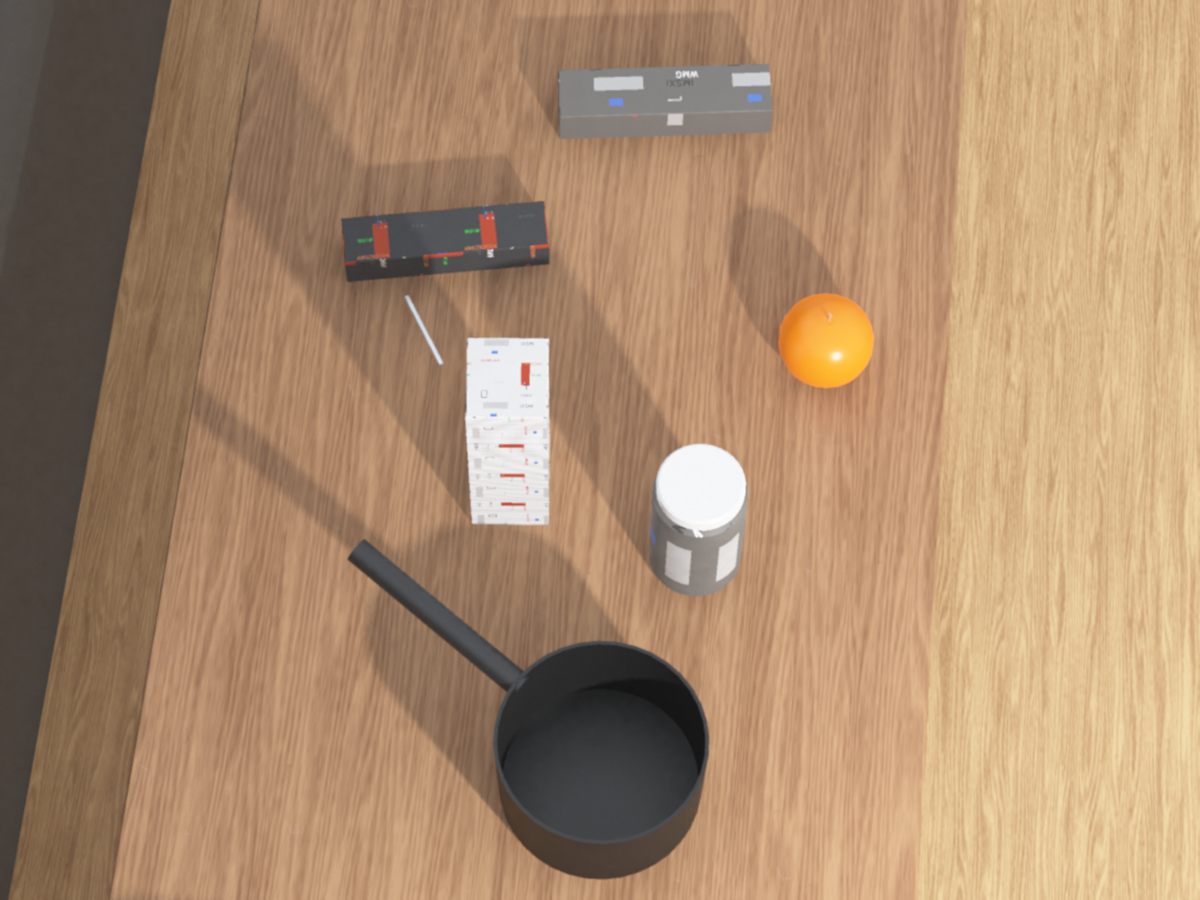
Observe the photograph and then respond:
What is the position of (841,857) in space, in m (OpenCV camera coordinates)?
(0.194, 0.327, 2.650)

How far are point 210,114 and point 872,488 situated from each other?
1238mm

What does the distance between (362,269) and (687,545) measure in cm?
41.4

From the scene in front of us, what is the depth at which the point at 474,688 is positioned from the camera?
2.711m

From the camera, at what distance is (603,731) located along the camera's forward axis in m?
2.691

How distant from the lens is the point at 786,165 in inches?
115.31

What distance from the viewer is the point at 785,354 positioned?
2797 millimetres

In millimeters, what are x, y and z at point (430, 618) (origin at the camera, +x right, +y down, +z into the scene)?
(-135, 134, 2620)

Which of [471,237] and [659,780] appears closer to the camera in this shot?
[659,780]

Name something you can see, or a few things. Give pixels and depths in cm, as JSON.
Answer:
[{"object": "pot", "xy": [580, 741], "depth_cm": 268.7}]

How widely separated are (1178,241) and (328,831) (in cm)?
144.9

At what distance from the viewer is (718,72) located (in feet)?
9.598

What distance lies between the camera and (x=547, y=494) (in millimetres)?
2720

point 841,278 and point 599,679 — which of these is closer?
point 599,679

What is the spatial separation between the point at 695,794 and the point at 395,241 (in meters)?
0.583

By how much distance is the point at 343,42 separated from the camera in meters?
2.981

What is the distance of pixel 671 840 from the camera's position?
261.8cm
